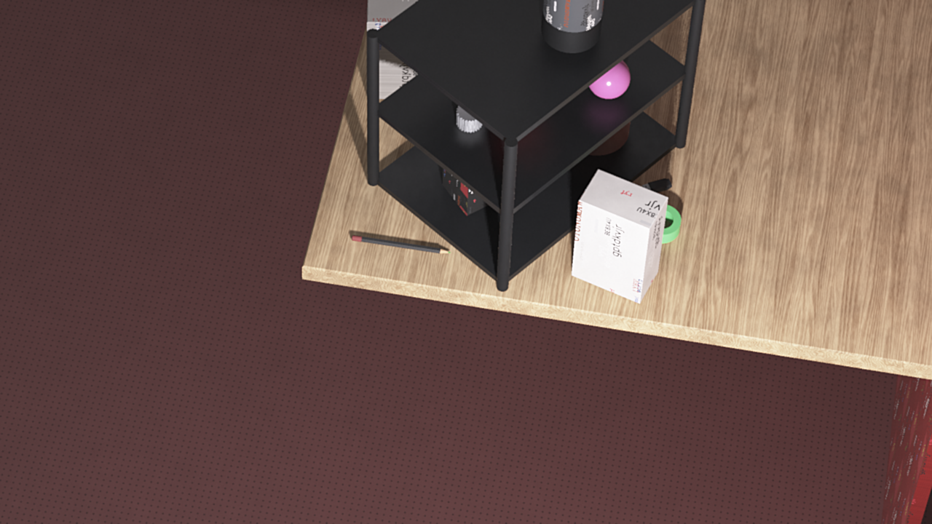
- From the plug seen at (658, 185), how far is the surface at (404, 367)?
- Somewhere around 0.87 metres.
- How far is the box seen at (619, 236) located from the pencil seen at (398, 244)?
- Approximately 0.32 metres.
- the depth at the box seen at (619, 236)?
- About 3.63 metres.
- How far back from the lens is the plug seen at (658, 185)?
- It's about 3.83 metres away.
